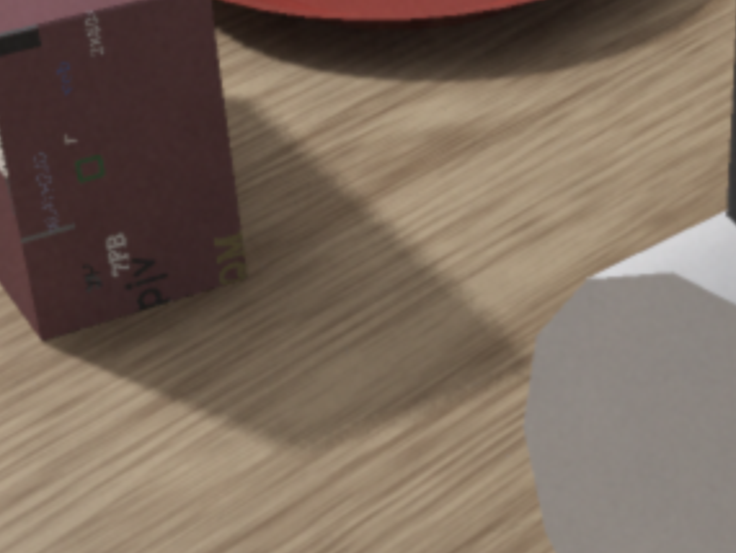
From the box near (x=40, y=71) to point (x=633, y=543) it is 268 mm.
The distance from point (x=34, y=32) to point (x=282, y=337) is 106 mm.
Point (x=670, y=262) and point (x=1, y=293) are 339 mm apart.
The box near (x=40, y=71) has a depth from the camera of 530 mm.
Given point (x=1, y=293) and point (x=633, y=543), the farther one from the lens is point (x=1, y=293).
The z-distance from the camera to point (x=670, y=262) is 288 mm.
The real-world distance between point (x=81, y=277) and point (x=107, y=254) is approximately 10 mm.
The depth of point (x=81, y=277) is 563 mm.
